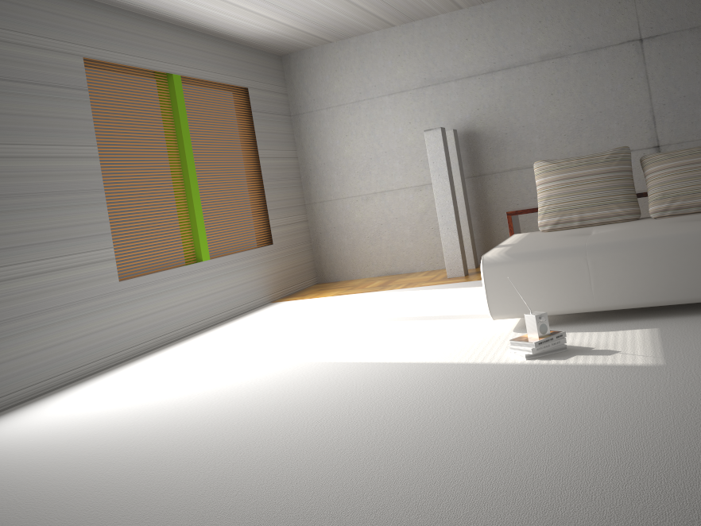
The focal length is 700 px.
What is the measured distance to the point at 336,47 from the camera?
9.04 meters

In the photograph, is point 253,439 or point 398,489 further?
point 253,439

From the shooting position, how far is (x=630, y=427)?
2.74 m

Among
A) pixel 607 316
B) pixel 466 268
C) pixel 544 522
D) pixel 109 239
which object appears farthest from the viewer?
pixel 466 268

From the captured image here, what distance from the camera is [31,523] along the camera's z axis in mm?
2774

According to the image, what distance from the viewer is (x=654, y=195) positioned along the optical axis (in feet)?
17.8

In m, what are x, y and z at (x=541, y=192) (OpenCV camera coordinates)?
(1.61, -0.59, 5.90)

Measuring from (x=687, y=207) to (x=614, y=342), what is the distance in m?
1.84

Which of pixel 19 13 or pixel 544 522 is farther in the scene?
pixel 19 13

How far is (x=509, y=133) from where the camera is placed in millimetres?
8400

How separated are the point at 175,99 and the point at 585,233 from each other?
4200mm

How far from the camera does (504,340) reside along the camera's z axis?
177 inches

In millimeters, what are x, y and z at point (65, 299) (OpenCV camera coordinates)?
(-2184, 280, 5418)

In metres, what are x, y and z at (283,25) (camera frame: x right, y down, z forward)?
(-0.77, -2.72, 7.85)

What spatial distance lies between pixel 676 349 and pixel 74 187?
4.47 metres

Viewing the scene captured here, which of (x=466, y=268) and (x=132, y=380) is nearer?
(x=132, y=380)

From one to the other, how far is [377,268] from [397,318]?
335cm

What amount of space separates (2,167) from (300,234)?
4.67 m

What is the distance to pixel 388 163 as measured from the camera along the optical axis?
9.01 m

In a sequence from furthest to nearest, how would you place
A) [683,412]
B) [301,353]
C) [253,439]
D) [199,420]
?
[301,353] → [199,420] → [253,439] → [683,412]

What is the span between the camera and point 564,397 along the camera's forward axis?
321 centimetres

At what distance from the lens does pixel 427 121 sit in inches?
344

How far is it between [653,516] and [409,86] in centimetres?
732
